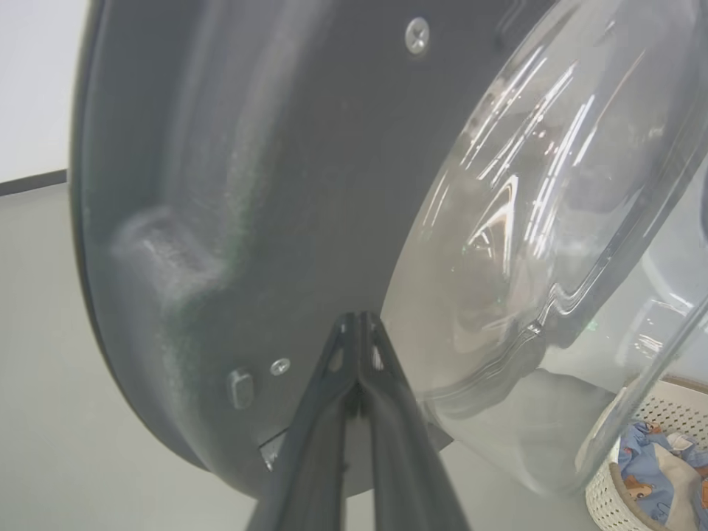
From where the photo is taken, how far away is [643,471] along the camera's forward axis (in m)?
0.483

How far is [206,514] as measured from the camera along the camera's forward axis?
53.3 cm

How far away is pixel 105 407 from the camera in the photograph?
2.105 ft

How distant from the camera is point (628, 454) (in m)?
0.488

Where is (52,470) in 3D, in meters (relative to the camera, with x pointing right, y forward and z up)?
(-0.464, 0.568, -0.317)

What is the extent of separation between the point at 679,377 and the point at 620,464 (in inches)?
5.96

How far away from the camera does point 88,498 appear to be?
0.546 meters

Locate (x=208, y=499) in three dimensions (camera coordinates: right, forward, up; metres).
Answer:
(-0.212, 0.545, -0.342)

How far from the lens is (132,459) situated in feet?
1.938

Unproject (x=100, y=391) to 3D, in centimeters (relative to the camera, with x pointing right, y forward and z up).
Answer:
(-44.6, 65.8, -22.3)

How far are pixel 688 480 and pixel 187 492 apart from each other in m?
0.707

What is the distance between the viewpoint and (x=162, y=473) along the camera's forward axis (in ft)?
1.887

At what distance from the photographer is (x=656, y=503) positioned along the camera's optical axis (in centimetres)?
45.3

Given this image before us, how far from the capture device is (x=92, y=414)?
631 millimetres
